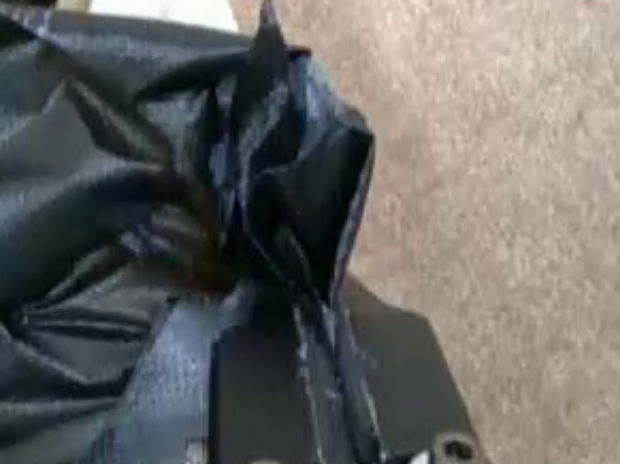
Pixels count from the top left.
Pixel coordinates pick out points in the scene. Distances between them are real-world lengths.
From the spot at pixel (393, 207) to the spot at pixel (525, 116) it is 8.0 centimetres.
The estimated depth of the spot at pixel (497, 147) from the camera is 40.2 centimetres.
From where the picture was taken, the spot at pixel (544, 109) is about 40.1 centimetres away.
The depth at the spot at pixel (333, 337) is 11.9 centimetres.
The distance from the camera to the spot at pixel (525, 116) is 40.4 centimetres.
